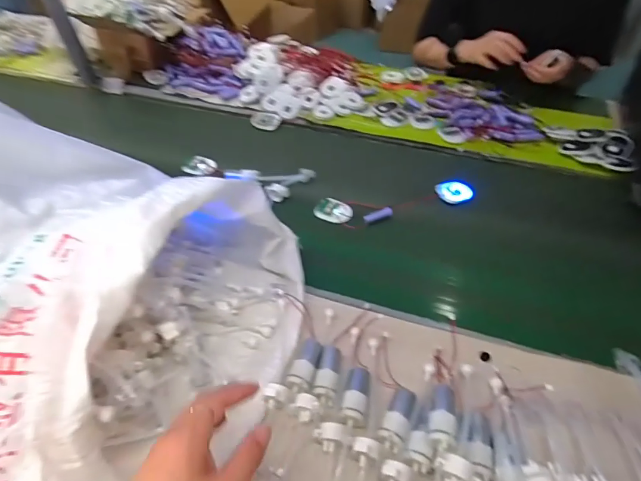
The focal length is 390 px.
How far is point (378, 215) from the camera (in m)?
0.632
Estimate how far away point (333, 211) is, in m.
0.647
